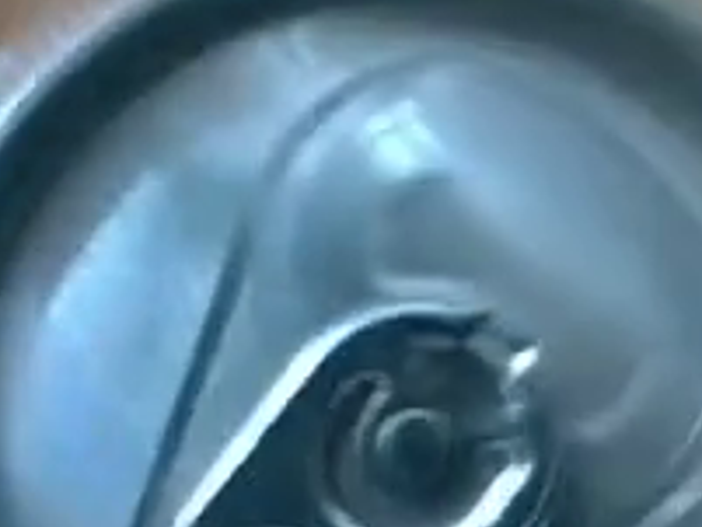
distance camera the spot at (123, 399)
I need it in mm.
71 millimeters
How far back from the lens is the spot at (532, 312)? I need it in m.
0.073 meters
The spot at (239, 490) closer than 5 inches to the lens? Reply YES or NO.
YES
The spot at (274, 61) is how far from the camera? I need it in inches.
2.9 inches
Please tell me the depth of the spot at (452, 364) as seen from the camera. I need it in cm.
7.2 centimeters
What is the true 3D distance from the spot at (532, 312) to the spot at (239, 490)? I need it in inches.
0.9 inches
